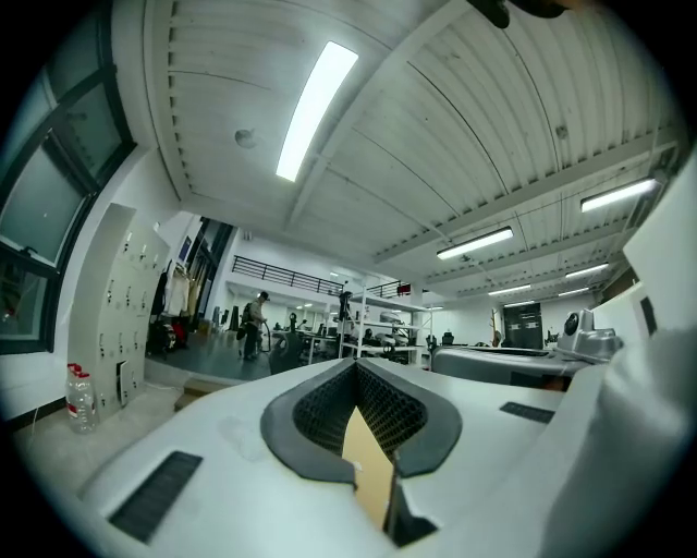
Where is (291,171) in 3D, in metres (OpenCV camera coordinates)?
(-0.546, -0.947, 1.262)

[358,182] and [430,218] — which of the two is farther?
[430,218]

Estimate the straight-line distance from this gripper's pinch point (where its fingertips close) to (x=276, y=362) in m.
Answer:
1.09

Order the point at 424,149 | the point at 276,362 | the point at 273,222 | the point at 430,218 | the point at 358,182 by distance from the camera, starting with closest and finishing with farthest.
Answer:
the point at 276,362, the point at 424,149, the point at 358,182, the point at 430,218, the point at 273,222

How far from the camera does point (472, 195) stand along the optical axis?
63.68 inches

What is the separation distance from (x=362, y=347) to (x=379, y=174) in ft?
7.41

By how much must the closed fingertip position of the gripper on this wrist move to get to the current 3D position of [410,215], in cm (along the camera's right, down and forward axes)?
(77.4, -92.5, 201.1)

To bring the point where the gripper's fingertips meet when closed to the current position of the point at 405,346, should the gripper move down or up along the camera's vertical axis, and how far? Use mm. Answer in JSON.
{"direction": "down", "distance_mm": 1322}

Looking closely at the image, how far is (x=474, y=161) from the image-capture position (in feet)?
3.99

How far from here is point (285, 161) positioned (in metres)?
1.16

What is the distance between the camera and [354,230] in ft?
8.78

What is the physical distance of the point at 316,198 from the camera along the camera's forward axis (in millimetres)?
2047

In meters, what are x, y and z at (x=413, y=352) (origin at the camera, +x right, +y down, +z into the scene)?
(1.421, 1.750, 3.585)

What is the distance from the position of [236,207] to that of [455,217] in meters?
3.30

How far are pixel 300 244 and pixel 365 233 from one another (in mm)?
1178

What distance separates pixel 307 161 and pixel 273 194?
0.78m

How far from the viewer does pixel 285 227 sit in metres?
2.56

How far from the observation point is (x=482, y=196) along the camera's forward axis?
5.181ft

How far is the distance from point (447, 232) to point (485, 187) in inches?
32.01

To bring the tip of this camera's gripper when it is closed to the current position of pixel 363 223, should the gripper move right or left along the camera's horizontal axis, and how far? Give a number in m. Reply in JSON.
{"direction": "right", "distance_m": 0.150}

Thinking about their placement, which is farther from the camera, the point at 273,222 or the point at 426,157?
the point at 273,222

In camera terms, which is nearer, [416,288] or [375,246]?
[375,246]

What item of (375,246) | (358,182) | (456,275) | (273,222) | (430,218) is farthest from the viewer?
(456,275)

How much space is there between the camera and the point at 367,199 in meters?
2.00

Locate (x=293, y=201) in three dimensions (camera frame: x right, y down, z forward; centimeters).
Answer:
(-82.9, -108.2, 210.4)

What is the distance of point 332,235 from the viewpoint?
290.6cm

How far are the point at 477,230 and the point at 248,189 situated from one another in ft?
11.12
